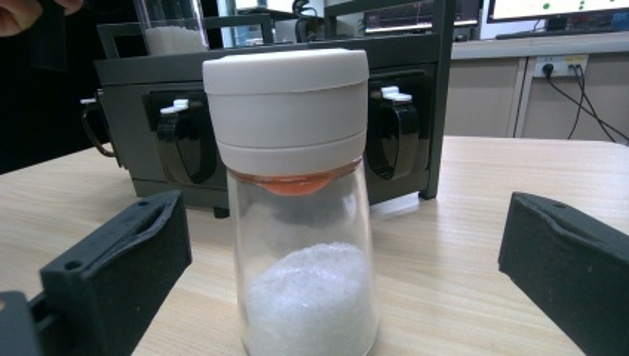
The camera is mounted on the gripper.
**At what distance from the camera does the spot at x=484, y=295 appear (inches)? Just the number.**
7.5

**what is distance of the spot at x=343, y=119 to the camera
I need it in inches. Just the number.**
4.1

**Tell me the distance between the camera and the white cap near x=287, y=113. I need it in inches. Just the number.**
3.9

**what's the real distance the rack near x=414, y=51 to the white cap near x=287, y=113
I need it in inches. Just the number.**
7.3

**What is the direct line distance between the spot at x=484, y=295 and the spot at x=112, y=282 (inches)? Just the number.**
7.8

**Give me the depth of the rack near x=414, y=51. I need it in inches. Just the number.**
9.6

